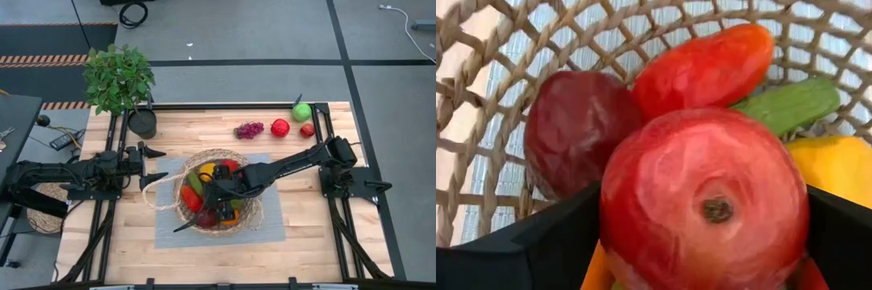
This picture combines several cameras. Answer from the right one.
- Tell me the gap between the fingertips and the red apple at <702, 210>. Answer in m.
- 0.031 metres, roughly.
